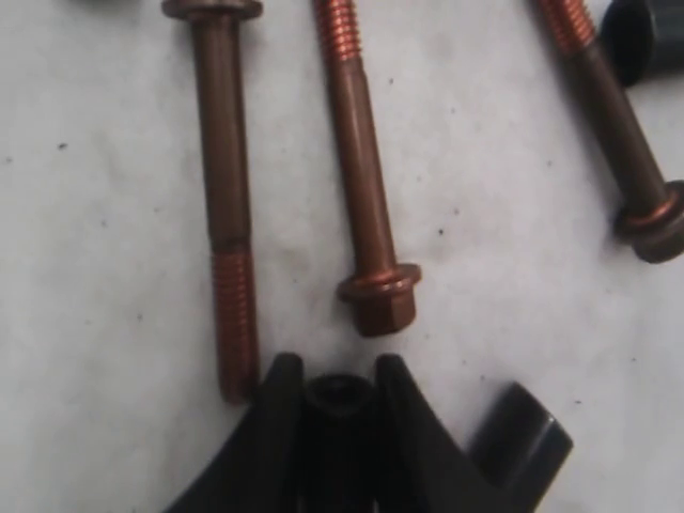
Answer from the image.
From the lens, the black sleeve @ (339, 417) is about 0.100 m away.
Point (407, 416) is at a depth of 0.095 m.
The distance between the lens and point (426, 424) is 0.092 m.
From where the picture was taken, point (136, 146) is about 0.112 m away.
